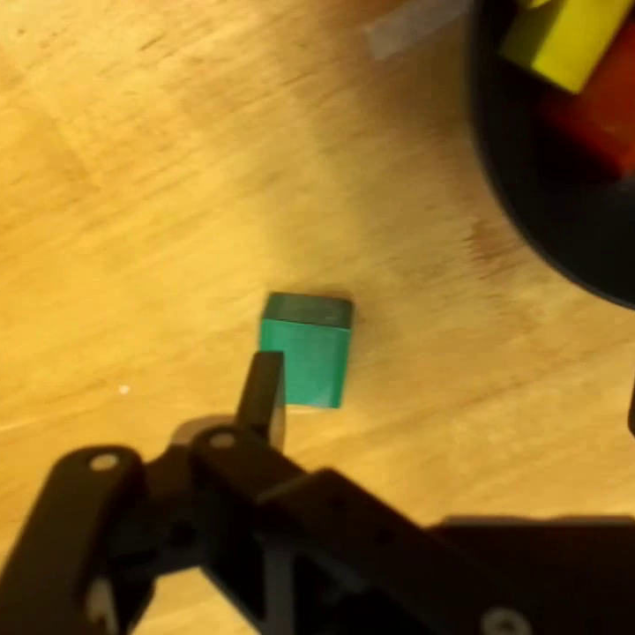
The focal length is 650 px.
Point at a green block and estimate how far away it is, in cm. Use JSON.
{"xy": [305, 320], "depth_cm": 26.2}
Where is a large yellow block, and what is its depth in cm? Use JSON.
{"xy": [560, 36], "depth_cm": 19.7}
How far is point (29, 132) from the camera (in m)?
0.256
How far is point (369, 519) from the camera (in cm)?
8.7
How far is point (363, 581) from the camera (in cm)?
7.8
